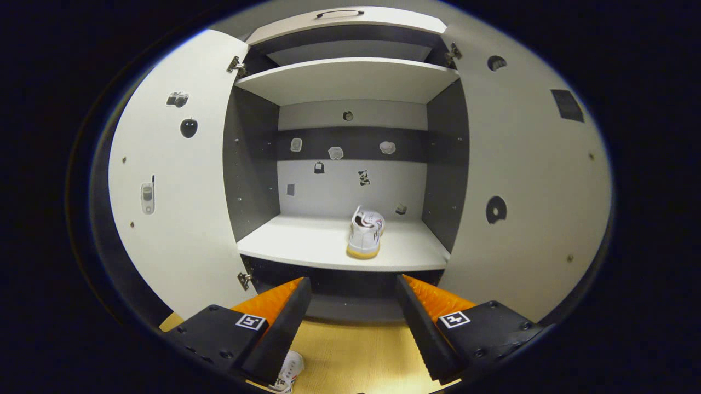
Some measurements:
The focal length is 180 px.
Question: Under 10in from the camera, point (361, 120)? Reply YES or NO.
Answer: NO

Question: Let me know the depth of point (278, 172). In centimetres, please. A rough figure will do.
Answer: 56cm

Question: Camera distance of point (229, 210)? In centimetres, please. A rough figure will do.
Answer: 32cm

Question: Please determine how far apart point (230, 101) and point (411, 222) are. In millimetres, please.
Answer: 630mm

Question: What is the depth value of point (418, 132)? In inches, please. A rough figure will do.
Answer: 19in

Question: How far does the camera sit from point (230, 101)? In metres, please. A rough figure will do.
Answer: 0.26m

